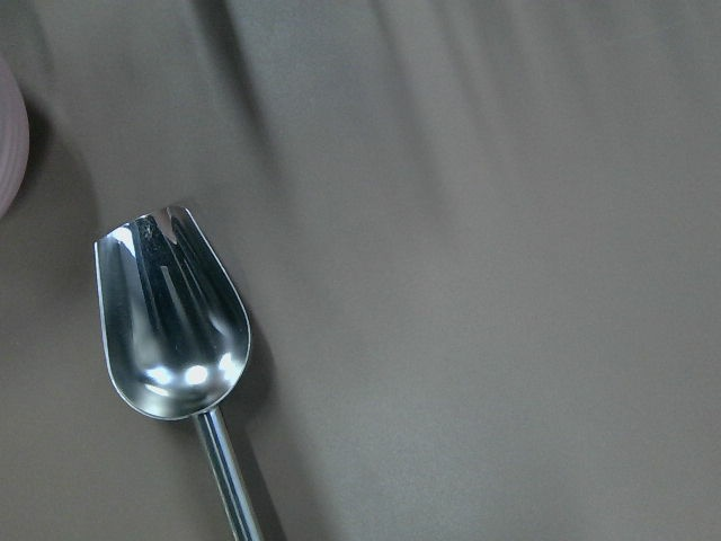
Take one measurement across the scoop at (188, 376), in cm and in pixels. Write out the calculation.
True size ≈ 8.6 cm
Endpoints: (114, 385), (244, 370)
Size in the image = sqrt((244 - 114)^2 + (385 - 370)^2) = 131 px
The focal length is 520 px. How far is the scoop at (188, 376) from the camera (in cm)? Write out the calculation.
Depth = focal length * true size / size in the image = 520 * 8.6 / 131 = 34.1 cm
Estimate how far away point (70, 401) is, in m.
0.38
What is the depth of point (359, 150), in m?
0.38
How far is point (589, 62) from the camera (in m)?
0.38
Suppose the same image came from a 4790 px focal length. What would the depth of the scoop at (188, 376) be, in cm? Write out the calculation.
Depth = focal length * true size / size in the image = 4790 * 8.6 / 131 = 314.5 cm
